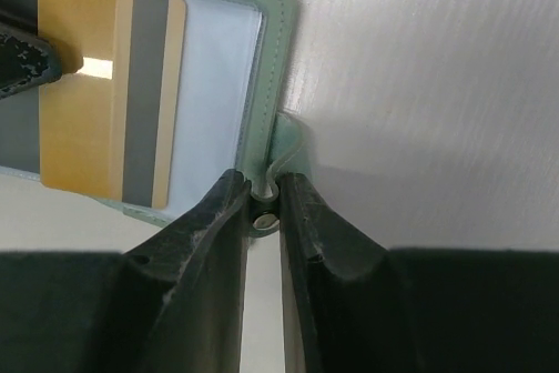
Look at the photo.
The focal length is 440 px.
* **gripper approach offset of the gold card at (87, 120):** 3 cm
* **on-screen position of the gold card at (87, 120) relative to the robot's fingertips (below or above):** above
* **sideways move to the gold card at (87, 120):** 7 cm to the left
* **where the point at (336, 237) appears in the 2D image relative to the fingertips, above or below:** below
